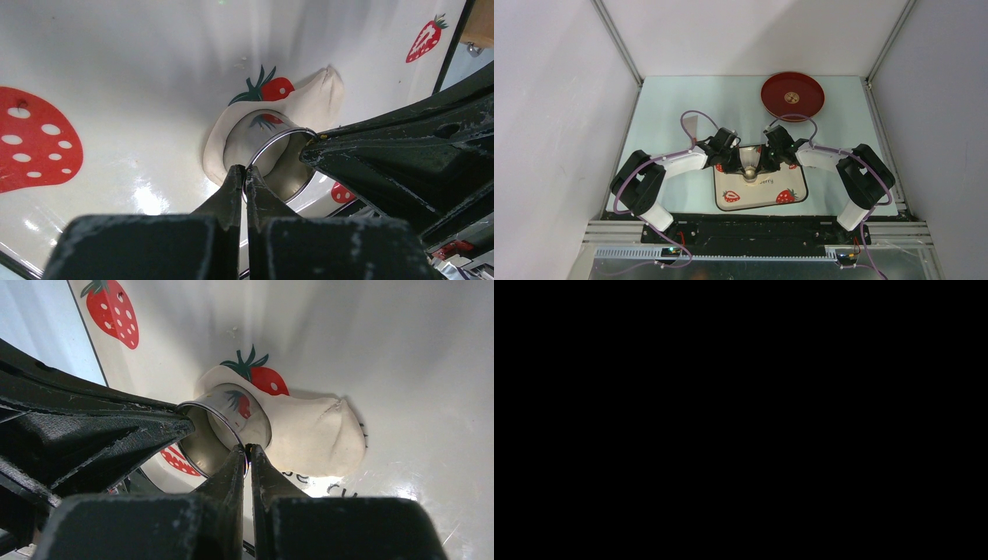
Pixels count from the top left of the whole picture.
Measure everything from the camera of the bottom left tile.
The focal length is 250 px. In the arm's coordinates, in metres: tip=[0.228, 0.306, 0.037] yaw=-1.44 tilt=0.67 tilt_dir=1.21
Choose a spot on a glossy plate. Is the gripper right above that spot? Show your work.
Glossy plate: at (408, 367)
Where the gripper would land: (261, 437)
Gap right in the image ≈ 0.064 m
Gap up in the image ≈ 0.059 m
Image right, in the arm's axes = (cos(yaw), sin(yaw)) = (cos(-1.44), sin(-1.44)) = (0.130, -0.991)
Image up, in the arm's axes = (-sin(yaw), cos(yaw)) = (0.991, 0.130)
Move = gap right × image right + gap up × image up = 0.064 × (0.130, -0.991) + 0.059 × (0.991, 0.130) = (0.067, -0.056) m
Goal = tip + move = (0.228, 0.306) + (0.067, -0.056) = (0.295, 0.250) m
Length of the move = √(0.067² + (-0.056)²) = 0.087 m
Lined up (within 0.02 m)? 0.087 ≥ 0.02, so no
